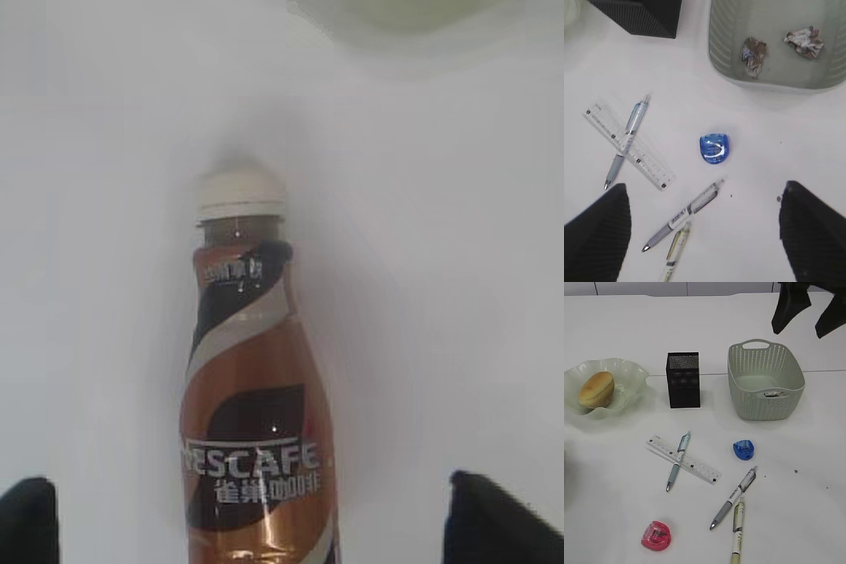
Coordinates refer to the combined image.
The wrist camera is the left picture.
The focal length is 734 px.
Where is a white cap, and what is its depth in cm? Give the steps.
Pixel: (242, 195)
Edges: (197, 196), (285, 189)
Size in the image = sqrt((285 - 197)**2 + (196 - 189)**2) = 88 px
Actual size ~ 3.3 cm
Distance = focal length * actual size / size in the image = 734 * 3.3 / 88 = 27.5 cm
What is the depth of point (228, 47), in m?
0.280
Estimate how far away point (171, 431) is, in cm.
31.1
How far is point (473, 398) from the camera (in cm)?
30.7
